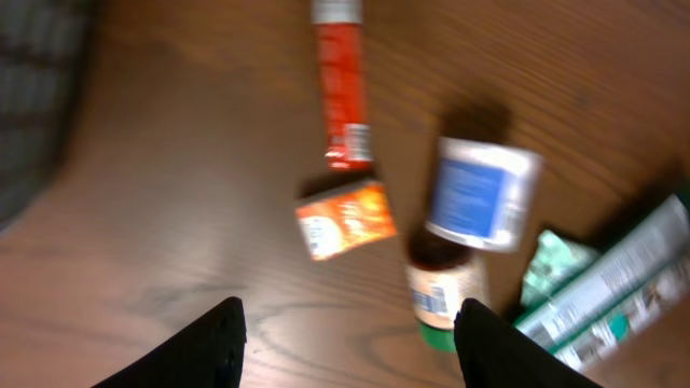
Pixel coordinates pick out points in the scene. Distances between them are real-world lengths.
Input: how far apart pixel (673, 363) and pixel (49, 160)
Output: about 0.736 m
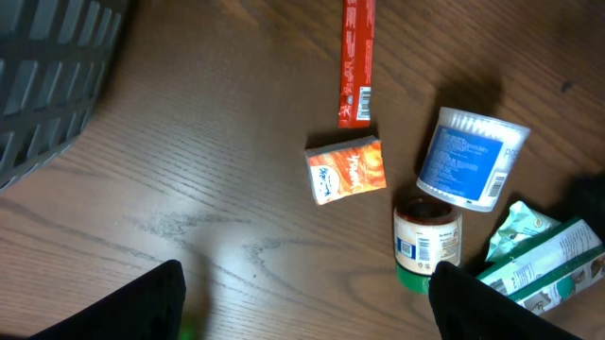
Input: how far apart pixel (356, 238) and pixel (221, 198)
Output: about 0.159 m
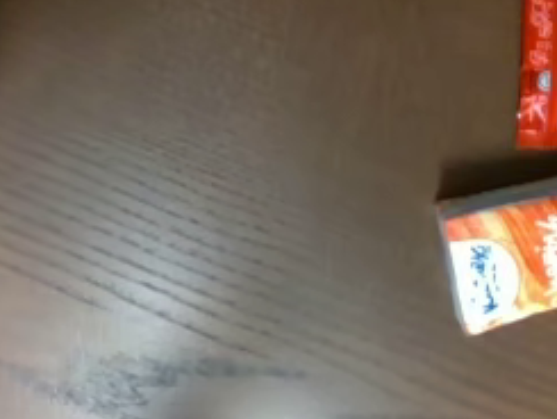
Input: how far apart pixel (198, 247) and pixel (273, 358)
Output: about 0.059 m
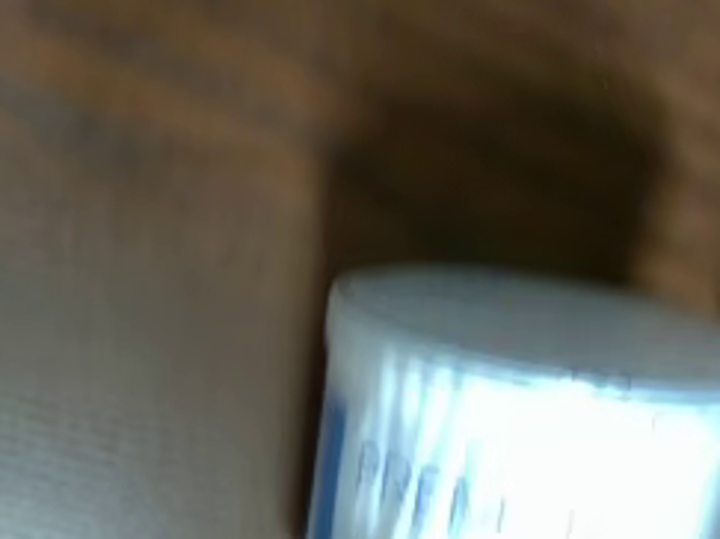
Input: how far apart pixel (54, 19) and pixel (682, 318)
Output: about 0.154 m
